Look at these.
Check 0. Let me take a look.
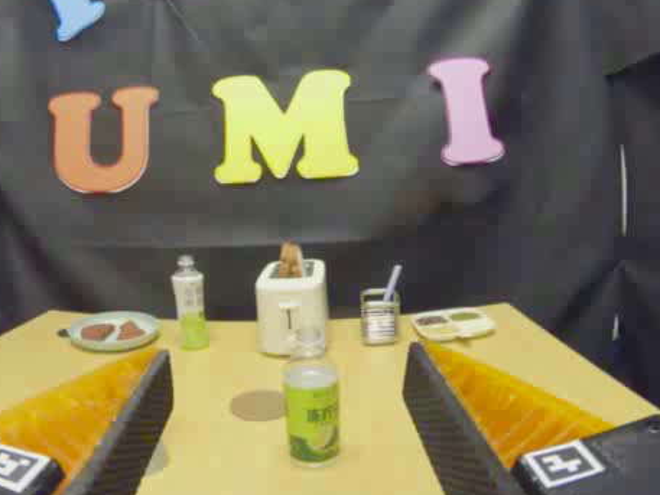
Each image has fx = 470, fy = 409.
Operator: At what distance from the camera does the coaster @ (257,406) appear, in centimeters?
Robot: 66.5 centimetres, roughly.
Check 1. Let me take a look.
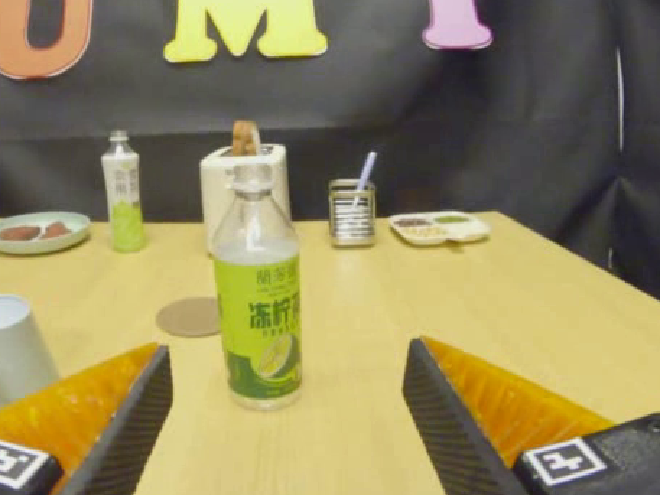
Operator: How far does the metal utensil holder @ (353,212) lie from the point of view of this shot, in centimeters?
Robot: It's roughly 73.8 centimetres from the lens.
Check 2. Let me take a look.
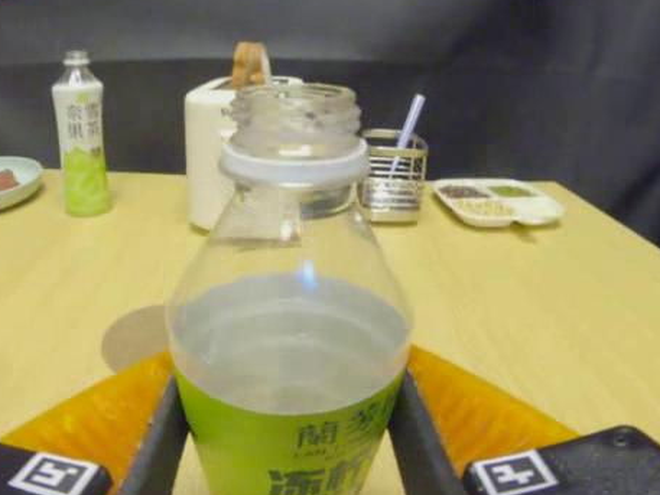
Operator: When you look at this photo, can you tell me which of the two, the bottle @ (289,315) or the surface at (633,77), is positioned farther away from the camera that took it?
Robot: The surface at (633,77) is more distant.
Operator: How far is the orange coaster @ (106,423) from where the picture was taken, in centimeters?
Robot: I'd estimate 9.9 centimetres.
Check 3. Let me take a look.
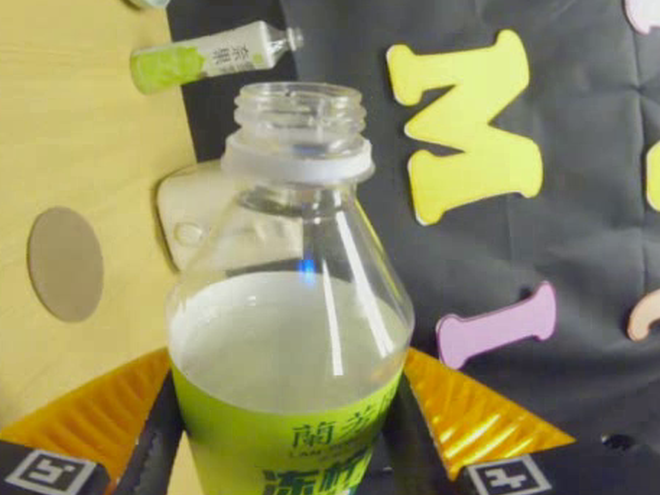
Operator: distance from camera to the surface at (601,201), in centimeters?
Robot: Roughly 89.5 centimetres.
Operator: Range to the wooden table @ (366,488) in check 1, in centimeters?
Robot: Roughly 26.2 centimetres.
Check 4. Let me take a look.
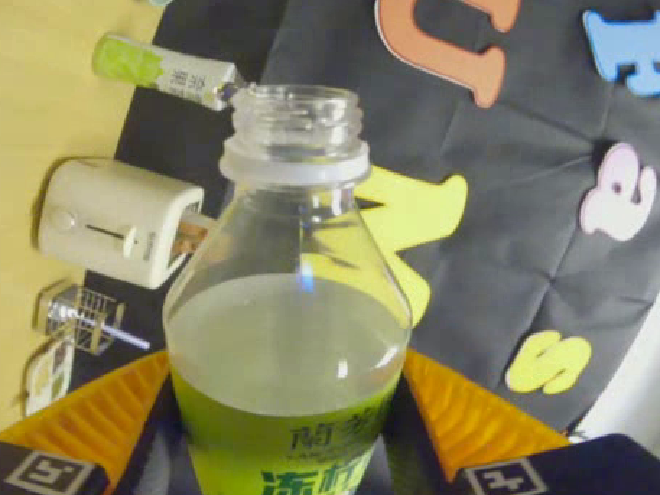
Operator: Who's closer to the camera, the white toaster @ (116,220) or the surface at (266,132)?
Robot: It looks like the surface at (266,132) is nearer.
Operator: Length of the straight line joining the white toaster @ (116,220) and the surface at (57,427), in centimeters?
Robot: That's roughly 48.2 centimetres.
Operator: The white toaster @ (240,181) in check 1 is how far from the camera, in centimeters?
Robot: Looks like 30.4 centimetres.
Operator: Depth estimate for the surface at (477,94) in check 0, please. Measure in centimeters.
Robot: It's 105.2 centimetres away.
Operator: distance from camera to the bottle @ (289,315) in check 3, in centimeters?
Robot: 9.8 centimetres.
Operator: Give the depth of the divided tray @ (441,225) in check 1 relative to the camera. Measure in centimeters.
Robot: Looks like 77.3 centimetres.
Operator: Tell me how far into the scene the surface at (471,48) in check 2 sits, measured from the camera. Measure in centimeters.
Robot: Around 67.5 centimetres.
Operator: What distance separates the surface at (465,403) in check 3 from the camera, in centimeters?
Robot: Close to 11.2 centimetres.
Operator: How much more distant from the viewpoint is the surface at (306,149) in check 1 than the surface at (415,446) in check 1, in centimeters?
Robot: That's about 62.5 centimetres.
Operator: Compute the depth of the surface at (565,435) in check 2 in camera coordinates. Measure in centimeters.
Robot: About 9.4 centimetres from the camera.
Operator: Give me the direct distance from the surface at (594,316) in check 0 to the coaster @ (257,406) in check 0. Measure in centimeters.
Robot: They're about 94.4 centimetres apart.
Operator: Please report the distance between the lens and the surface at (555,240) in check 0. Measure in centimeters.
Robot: The camera is 109.5 centimetres from the surface at (555,240) in check 0.
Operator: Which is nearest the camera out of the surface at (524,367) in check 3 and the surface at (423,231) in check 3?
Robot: The surface at (423,231) in check 3 is closer.
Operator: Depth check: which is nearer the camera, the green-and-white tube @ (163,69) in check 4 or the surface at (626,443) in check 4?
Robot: The surface at (626,443) in check 4 is closer to the camera.
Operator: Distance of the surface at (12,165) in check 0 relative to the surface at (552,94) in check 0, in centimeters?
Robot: Estimated: 147.2 centimetres.
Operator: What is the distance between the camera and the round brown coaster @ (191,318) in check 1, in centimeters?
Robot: The depth is 49.8 centimetres.
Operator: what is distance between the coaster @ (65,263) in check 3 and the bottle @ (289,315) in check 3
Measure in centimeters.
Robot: Close to 34.5 centimetres.
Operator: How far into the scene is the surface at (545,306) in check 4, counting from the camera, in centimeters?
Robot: About 100.3 centimetres.
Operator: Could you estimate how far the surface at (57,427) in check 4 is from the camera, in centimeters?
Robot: It's about 9.0 centimetres away.
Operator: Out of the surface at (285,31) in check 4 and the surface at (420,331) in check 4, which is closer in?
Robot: That would be the surface at (285,31) in check 4.
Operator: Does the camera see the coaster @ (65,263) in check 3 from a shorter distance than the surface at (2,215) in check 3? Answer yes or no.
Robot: No
